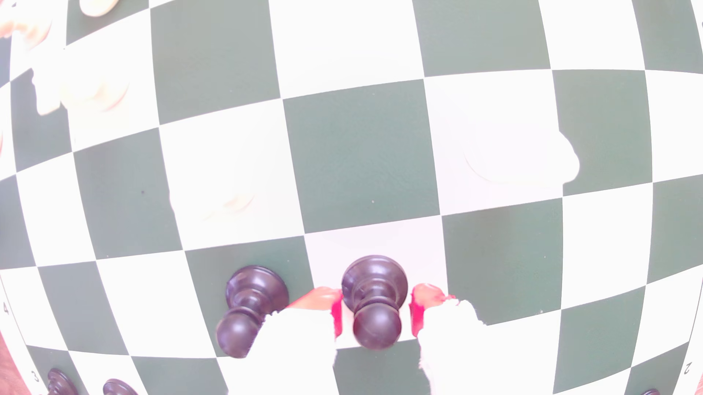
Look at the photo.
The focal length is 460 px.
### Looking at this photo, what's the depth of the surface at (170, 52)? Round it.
roughly 11 centimetres

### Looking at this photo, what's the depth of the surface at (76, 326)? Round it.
roughly 13 centimetres

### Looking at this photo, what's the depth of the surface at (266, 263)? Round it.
roughly 12 centimetres

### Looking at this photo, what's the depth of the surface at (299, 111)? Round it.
roughly 12 centimetres

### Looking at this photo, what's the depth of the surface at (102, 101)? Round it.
roughly 11 centimetres

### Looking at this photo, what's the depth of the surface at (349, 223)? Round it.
roughly 12 centimetres

